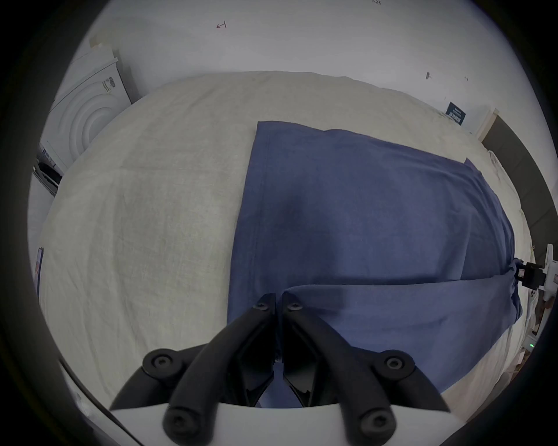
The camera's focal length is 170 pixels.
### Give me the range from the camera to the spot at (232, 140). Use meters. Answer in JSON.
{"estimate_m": 0.197}

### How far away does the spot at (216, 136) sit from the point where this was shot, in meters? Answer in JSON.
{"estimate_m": 0.203}

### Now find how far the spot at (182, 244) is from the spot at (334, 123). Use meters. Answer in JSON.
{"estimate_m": 0.270}

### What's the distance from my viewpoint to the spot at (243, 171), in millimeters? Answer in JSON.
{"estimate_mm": 168}

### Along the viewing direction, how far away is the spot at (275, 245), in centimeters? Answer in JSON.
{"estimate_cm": 13.0}

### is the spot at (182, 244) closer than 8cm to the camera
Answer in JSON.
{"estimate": false}

